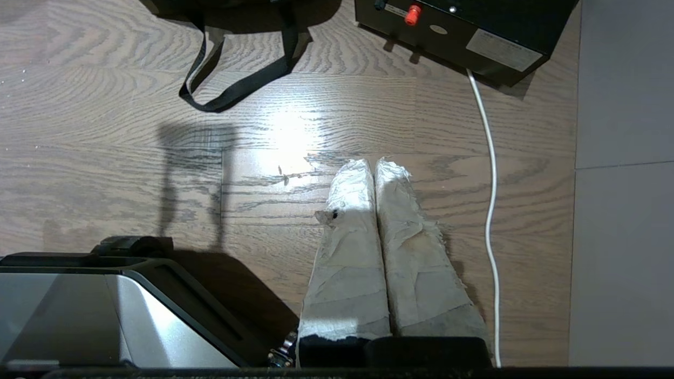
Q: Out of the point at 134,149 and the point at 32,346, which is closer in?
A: The point at 32,346, it seems.
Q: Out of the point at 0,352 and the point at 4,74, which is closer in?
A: The point at 0,352, it seems.
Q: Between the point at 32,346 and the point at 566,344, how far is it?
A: It comes to 0.716 m.
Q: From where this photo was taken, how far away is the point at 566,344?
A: Approximately 0.557 m.
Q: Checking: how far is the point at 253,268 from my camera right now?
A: The depth is 0.581 m.
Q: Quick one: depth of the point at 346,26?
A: 0.582 m.
